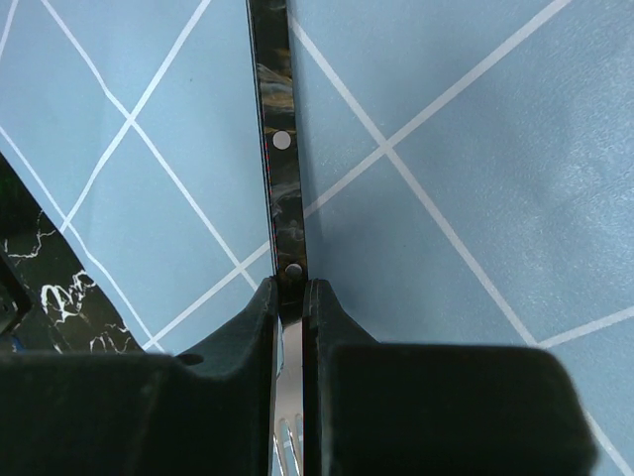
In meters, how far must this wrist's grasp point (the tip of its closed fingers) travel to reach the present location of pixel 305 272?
0.007

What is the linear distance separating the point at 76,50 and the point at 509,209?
0.626ft

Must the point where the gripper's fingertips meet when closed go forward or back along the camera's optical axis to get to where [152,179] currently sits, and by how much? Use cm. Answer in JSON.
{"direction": "forward", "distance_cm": 2.8}

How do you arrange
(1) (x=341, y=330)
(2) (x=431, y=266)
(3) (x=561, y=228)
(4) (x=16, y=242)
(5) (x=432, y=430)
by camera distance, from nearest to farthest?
1. (5) (x=432, y=430)
2. (1) (x=341, y=330)
3. (3) (x=561, y=228)
4. (2) (x=431, y=266)
5. (4) (x=16, y=242)

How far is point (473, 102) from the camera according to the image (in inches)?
4.42

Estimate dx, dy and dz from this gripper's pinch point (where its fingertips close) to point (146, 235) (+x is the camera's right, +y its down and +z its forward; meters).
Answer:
(-0.076, -0.020, 0.041)

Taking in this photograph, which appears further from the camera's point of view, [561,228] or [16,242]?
[16,242]

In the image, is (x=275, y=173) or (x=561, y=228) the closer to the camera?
(x=561, y=228)

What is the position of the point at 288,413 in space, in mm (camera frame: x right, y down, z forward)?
(-12, 69, 156)

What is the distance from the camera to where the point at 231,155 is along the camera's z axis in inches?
6.07

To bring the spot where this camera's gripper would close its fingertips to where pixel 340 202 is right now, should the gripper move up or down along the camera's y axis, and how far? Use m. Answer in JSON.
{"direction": "up", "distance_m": 0.031}

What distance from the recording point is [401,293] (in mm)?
141

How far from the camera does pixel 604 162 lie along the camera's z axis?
4.06 inches

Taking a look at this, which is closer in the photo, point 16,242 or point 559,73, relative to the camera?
point 559,73

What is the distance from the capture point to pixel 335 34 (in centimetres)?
12.3

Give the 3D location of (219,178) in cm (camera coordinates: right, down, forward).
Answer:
(-4.0, -2.6, 16.0)

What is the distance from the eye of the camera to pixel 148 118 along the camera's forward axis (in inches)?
6.57

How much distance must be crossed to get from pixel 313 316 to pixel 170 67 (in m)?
0.117

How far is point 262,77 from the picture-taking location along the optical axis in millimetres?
129

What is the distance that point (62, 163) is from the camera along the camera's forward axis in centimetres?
20.1

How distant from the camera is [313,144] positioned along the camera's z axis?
5.42 inches

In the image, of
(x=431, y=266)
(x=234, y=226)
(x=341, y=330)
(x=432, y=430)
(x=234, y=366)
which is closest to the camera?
(x=432, y=430)

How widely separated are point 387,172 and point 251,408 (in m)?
0.088

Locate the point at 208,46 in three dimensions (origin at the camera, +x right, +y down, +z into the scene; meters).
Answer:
(-0.041, -0.072, 0.144)

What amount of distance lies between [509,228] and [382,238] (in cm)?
4.1

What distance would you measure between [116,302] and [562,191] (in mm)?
219

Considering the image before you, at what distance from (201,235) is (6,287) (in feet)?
0.637
